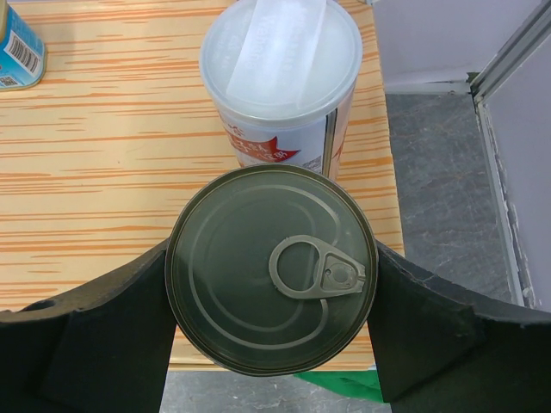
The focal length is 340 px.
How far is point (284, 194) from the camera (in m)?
0.122
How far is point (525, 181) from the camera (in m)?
0.532
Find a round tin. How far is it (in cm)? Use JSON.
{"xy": [270, 271], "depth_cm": 11.3}
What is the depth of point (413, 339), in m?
0.088
